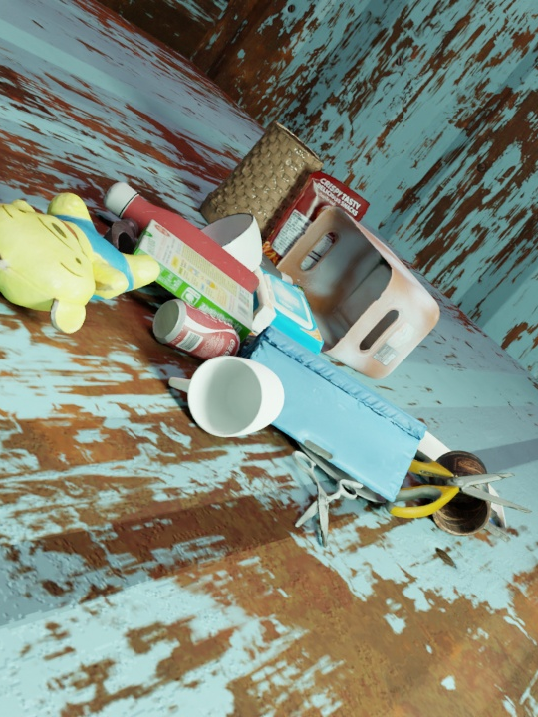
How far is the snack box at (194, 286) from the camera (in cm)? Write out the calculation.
Edge pixels: (139, 236), (252, 321)
True size across the line of sight ≈ 17.6 cm
Apparent size = √((252 - 139)² + (321 - 236)²) = 141 px
Focal length ≈ 910 px
Distance = focal length · true size / apparent size = 910 · 17.6 / 141 = 113.6 cm
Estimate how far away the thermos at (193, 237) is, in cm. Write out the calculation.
Edge pixels: (106, 192), (257, 284)
True size across the line of sight ≈ 24.2 cm
Apparent size = √((257 - 106)² + (284 - 192)²) = 177 px
Distance = focal length · true size / apparent size = 910 · 24.2 / 177 = 124.4 cm
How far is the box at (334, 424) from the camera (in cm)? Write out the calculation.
Edge pixels: (242, 350), (411, 461)
True size across the line of sight ≈ 23.7 cm
Apparent size = √((411 - 242)² + (461 - 350)²) = 202 px
Distance = focal length · true size / apparent size = 910 · 23.7 / 202 = 106.8 cm
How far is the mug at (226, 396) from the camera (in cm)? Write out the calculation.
Edge pixels: (170, 386), (283, 386)
True size across the line of sight ≈ 11.7 cm
Apparent size = 283 - 170 = 113 px
Distance = focal length · true size / apparent size = 910 · 11.7 / 113 = 94.2 cm
